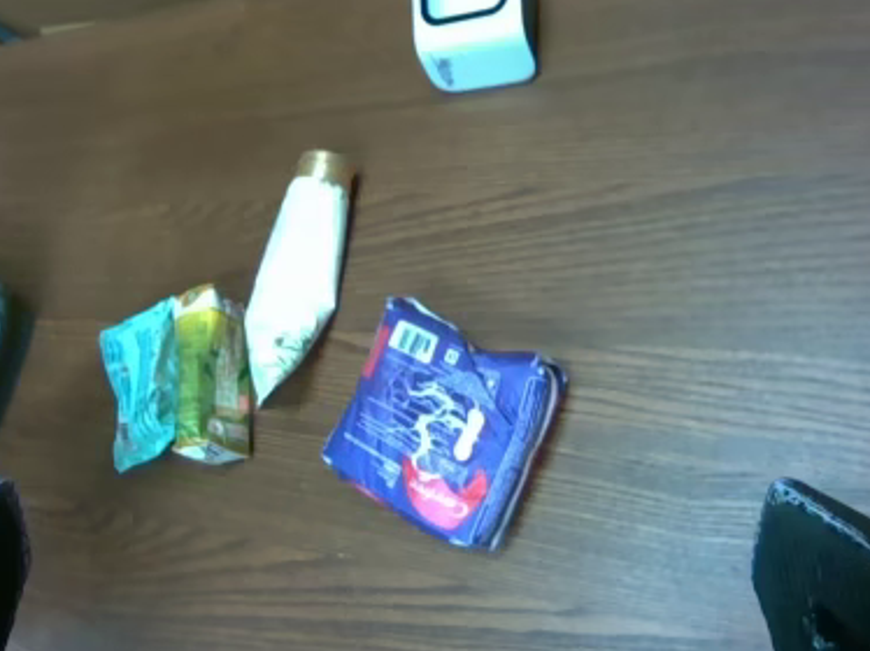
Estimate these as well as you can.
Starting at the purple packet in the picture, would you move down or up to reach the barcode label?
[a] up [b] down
a
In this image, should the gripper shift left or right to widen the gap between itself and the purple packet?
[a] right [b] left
b
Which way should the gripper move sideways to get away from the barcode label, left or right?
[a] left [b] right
a
